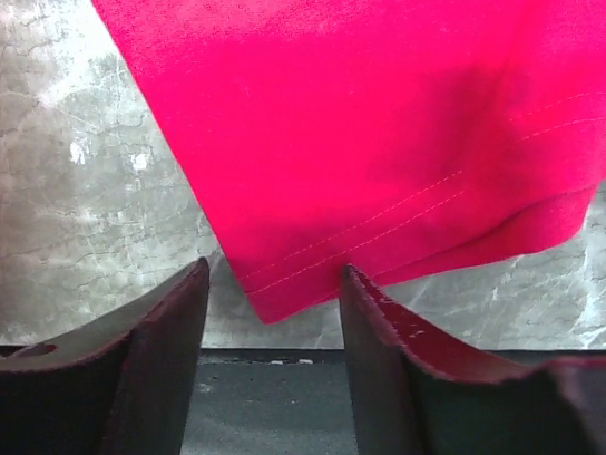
Input: Along the viewing direction, how far away is pixel x=31, y=308?
[A] 0.017m
[B] 0.158m
[C] 0.036m
[D] 0.076m
Output: B
Input: What's the range from the camera to pixel x=537, y=189?
[A] 0.188m
[B] 0.119m
[C] 0.299m
Output: B
Input: distance camera pixel x=407, y=291
[A] 0.268m
[B] 0.092m
[C] 0.157m
Output: C
Input: How far off is pixel x=33, y=327 from whoever took this picture?
[A] 0.161m
[B] 0.248m
Output: A
Input: How far away does pixel x=467, y=307 sit from the point where this was shot?
[A] 0.160m
[B] 0.310m
Output: A
Input: what is distance of pixel x=319, y=221 to the camera
[A] 0.143m
[B] 0.281m
[C] 0.554m
Output: A
Input: How far is pixel x=460, y=170 from where the picture was taken?
[A] 0.057m
[B] 0.088m
[C] 0.208m
[D] 0.135m
Output: D
Input: What's the spatial distance between pixel x=31, y=308 and pixel x=537, y=189?
[A] 0.173m
[B] 0.300m
Output: A
